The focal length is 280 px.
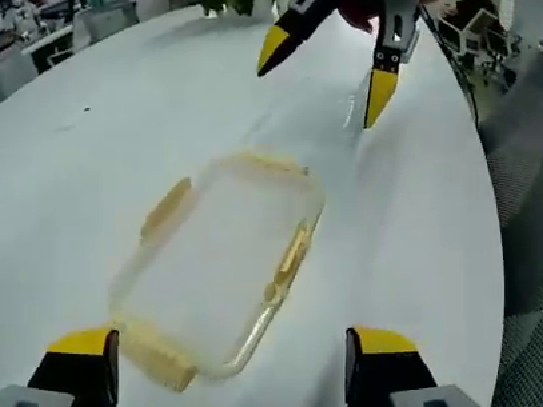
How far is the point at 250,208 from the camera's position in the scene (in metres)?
0.230

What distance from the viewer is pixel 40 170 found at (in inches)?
11.49

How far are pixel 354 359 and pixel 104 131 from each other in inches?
15.42

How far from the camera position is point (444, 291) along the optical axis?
17.1 centimetres

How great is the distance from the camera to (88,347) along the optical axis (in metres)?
0.077

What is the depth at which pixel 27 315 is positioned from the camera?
159mm

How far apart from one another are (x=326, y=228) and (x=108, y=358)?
173 millimetres

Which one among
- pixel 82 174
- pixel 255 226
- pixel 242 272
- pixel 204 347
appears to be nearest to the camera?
pixel 204 347

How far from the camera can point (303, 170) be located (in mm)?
258

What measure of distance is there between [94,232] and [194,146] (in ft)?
0.455

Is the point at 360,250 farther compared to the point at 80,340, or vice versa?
the point at 360,250

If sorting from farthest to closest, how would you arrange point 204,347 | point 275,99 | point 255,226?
1. point 275,99
2. point 255,226
3. point 204,347

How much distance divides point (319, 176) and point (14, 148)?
1.725 ft

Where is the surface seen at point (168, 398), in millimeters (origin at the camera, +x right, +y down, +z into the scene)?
(-59, 118, 133)

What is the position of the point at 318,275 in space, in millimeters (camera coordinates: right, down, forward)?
(32, 49, 189)

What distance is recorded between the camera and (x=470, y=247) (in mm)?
193

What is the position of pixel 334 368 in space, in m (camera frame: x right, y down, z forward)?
(0.039, 0.098, 0.146)

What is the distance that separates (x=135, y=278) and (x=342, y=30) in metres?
0.710

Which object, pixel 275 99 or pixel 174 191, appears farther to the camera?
pixel 275 99

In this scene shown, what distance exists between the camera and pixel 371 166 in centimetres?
26.0

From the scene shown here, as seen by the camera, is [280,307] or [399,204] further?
[399,204]

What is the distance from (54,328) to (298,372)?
184 millimetres

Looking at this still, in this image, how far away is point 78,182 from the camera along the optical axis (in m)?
0.267
